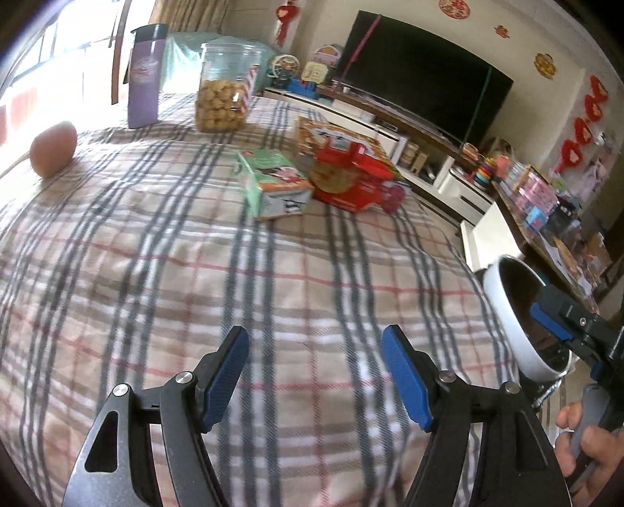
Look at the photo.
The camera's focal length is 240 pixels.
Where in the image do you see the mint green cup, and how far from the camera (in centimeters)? There isn't a mint green cup in this view.
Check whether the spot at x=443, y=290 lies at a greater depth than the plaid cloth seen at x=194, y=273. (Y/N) Y
